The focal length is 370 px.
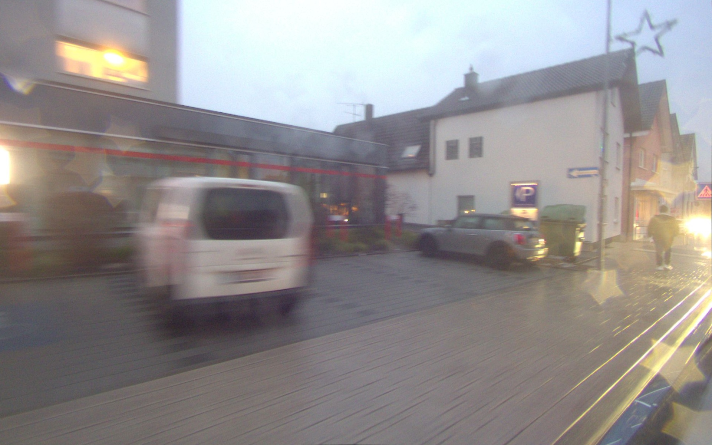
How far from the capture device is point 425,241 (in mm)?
11720

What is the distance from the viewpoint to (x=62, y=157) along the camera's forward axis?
9.16 meters

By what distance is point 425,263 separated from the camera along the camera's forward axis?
9.96m

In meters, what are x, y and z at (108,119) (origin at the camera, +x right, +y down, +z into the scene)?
(-6.41, -2.51, 9.70)

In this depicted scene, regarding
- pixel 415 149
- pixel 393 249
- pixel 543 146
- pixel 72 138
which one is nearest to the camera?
pixel 72 138

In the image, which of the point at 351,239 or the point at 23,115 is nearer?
the point at 23,115

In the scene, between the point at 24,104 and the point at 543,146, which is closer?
the point at 24,104

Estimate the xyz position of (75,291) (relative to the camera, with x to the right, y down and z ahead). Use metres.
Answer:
(-4.28, 1.09, 5.71)

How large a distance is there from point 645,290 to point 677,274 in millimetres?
3519

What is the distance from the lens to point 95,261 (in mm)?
7617

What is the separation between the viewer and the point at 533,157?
640 inches

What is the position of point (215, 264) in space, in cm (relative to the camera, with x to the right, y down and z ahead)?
(-151, 50, 409)

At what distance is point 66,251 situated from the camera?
739cm

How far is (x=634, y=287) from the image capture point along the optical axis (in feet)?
24.8

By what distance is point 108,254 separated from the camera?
8.28m

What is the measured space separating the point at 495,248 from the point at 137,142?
10.3 m

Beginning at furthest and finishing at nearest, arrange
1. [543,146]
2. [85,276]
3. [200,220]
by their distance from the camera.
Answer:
[543,146]
[85,276]
[200,220]

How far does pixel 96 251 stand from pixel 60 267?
40.4 inches

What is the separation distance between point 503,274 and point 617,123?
1433cm

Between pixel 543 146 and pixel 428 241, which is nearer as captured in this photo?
pixel 428 241

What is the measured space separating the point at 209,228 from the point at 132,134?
7.85m

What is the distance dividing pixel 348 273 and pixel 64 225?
18.9ft

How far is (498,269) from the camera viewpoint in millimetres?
9546
